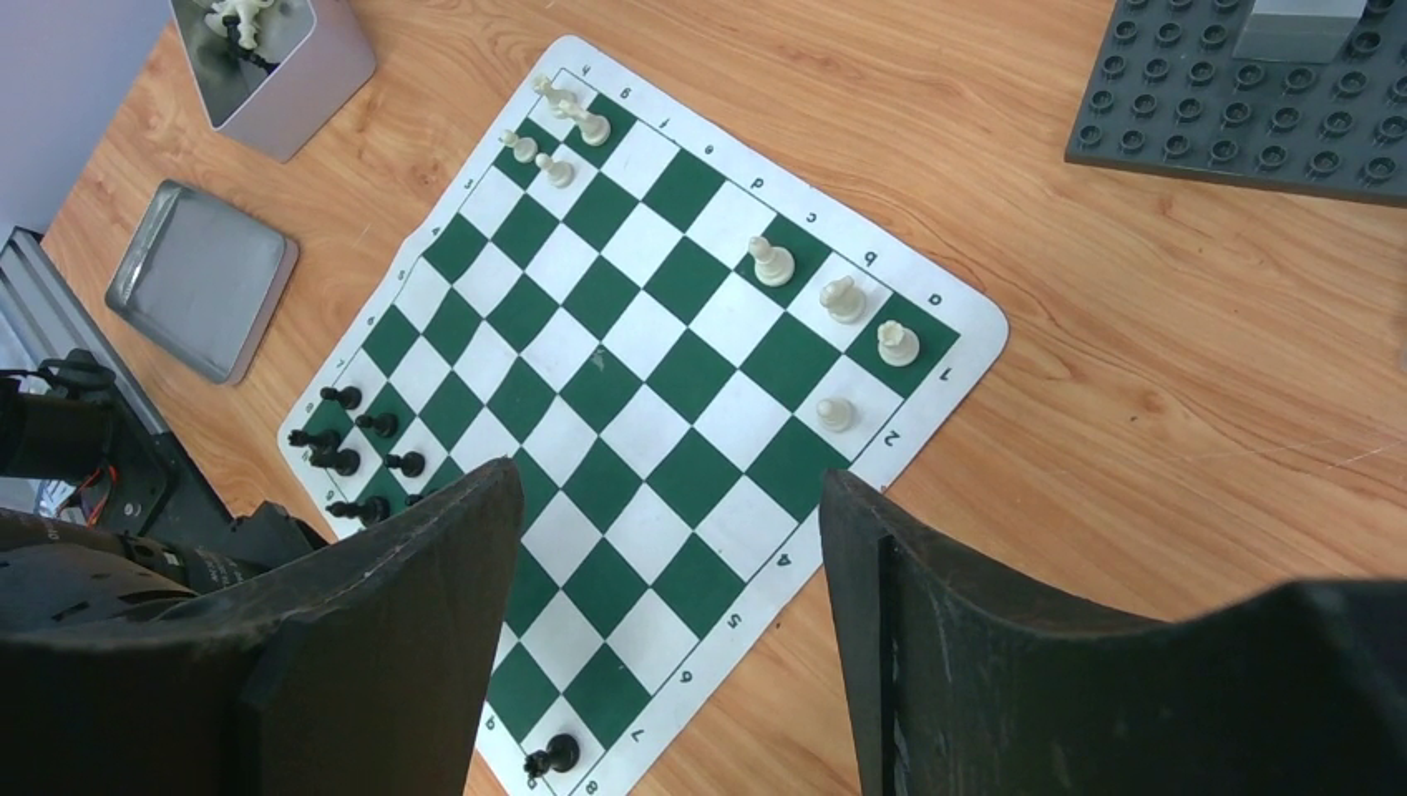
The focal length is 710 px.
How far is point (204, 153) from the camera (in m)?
0.589
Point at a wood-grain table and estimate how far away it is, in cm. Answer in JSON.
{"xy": [1129, 365], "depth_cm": 28.7}
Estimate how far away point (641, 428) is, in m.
0.370
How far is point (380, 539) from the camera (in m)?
0.103
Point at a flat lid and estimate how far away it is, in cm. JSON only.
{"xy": [199, 274], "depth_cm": 55.6}
